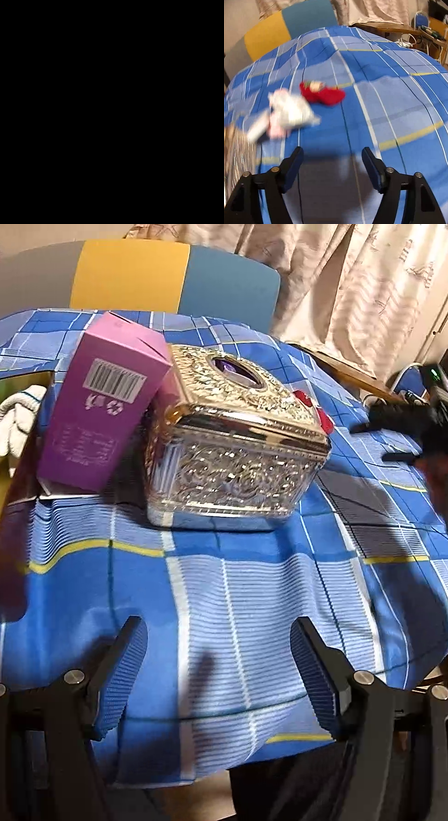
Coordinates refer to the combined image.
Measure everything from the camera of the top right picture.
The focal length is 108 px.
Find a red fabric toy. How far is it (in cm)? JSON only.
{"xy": [323, 96], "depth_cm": 20.6}
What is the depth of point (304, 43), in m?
0.393
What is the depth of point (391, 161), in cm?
13.7
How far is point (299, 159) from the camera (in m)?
0.095
